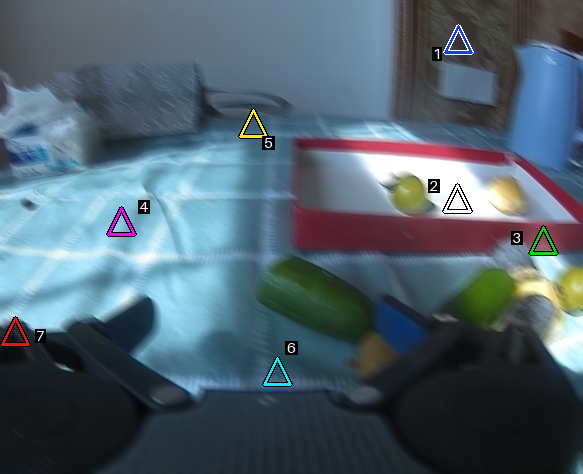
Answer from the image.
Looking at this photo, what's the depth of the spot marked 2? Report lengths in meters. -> That's 0.331 m.
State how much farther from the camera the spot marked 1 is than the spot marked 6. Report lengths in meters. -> I'd say 0.478 m.
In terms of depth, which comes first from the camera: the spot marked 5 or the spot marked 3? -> The spot marked 3, by the look of it.
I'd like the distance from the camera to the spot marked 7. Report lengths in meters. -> About 0.070 m from the camera.
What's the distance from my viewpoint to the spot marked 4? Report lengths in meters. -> The spot marked 4 sits about 0.274 m away.
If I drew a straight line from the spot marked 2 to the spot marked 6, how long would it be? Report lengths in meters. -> I get 0.278 m.
